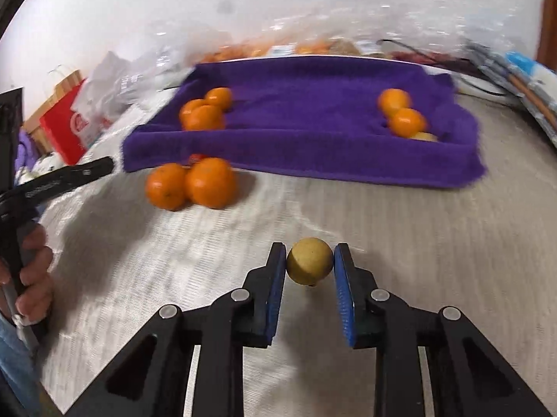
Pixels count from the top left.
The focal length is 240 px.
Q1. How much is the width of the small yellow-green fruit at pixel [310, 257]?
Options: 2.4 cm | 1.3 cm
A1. 2.4 cm

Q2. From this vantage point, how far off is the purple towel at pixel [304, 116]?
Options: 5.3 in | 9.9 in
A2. 9.9 in

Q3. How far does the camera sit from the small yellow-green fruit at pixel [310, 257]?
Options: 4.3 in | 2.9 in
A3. 4.3 in

